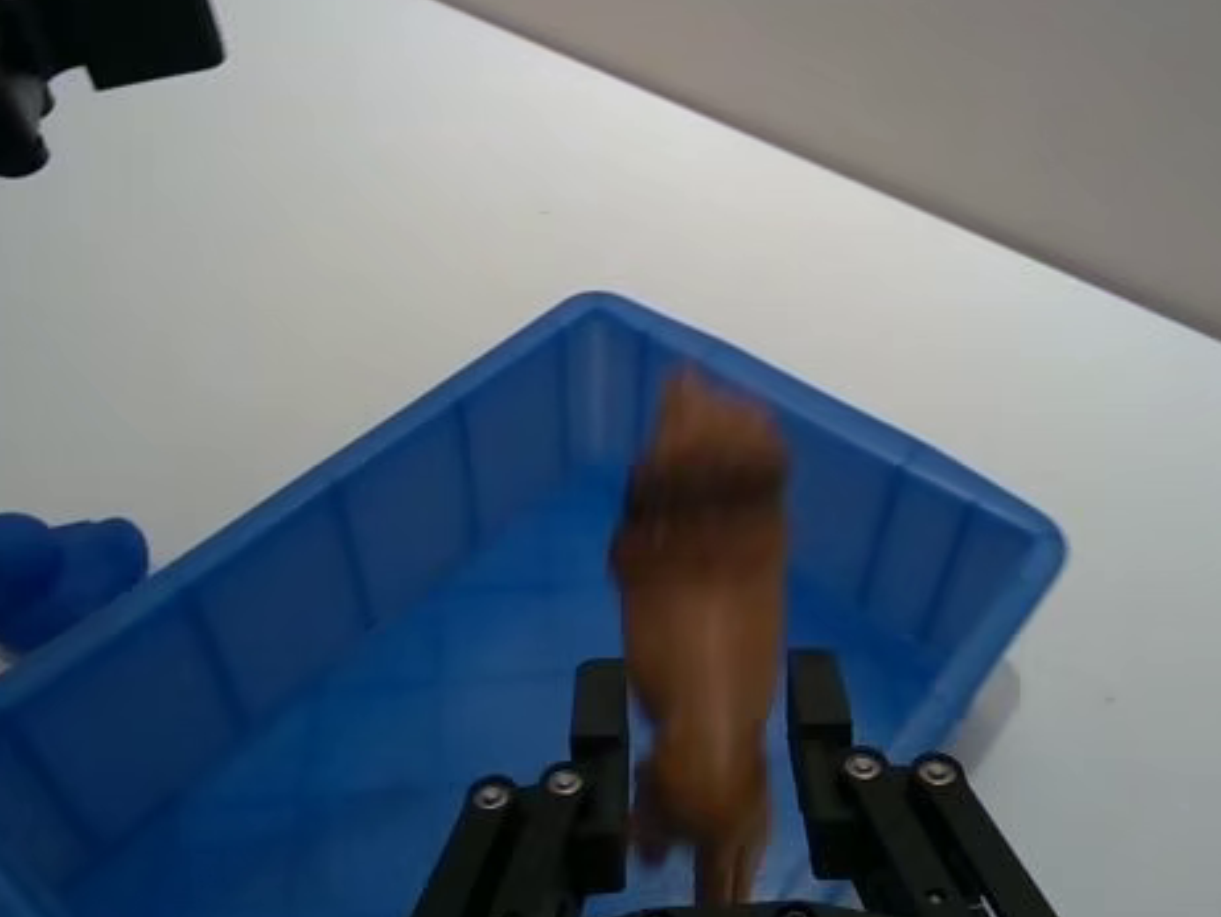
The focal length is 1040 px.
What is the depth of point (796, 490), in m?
0.339
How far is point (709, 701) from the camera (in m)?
0.157
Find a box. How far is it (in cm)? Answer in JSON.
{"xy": [1000, 532], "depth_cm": 29.5}
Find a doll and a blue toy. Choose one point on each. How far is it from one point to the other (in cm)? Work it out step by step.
Doll: pixel (706, 585), depth ≈ 16.3 cm
Blue toy: pixel (35, 572), depth ≈ 31.1 cm
Gap across the image ≈ 19.8 cm
Depth gap = 31.1 - 16.3 = 14.8 cm
Distance = sqrt(gap across the image^2 + depth gap^2) = sqrt(19.8^2 + 14.8^2) = 24.7 cm
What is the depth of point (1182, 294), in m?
0.489
